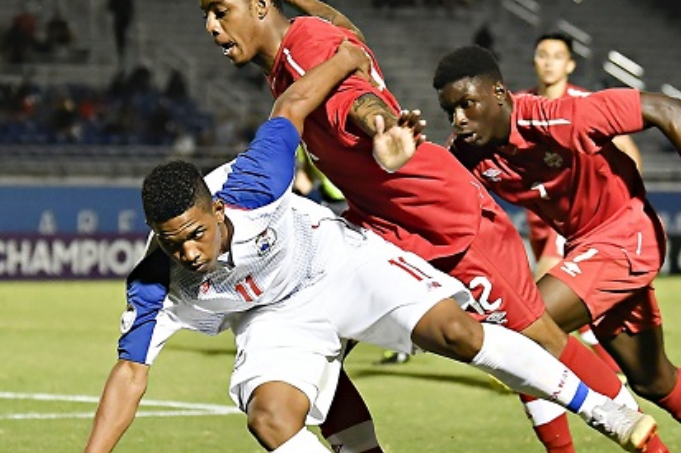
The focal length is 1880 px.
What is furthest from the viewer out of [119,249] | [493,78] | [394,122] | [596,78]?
[596,78]

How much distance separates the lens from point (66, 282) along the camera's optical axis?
2782 cm

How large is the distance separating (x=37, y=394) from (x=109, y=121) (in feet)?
61.5

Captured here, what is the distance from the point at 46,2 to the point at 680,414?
29210 millimetres

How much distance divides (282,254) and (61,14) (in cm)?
2990

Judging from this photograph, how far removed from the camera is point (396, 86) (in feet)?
119

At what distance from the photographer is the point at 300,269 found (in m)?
6.73

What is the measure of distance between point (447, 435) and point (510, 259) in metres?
3.90

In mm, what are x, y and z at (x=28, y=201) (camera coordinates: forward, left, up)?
(28613, 4752, 378)

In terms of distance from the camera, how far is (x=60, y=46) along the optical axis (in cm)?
3408

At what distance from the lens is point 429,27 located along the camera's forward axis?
129ft

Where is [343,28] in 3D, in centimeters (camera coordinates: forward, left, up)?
(768, -1, 80)

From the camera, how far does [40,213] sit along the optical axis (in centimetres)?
2877

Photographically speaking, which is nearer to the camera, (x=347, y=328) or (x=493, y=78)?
(x=347, y=328)

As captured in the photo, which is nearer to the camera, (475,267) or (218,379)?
(475,267)

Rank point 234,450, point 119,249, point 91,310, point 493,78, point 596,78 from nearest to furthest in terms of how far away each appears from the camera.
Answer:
1. point 493,78
2. point 234,450
3. point 91,310
4. point 119,249
5. point 596,78

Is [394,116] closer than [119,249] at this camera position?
Yes

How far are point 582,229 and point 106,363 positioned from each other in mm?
8182

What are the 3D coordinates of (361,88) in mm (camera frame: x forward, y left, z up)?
(7151, -81, 525)

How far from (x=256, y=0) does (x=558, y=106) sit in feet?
5.37

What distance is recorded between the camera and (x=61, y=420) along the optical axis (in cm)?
1201

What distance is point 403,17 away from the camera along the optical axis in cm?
3937

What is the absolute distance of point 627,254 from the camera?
8473 millimetres
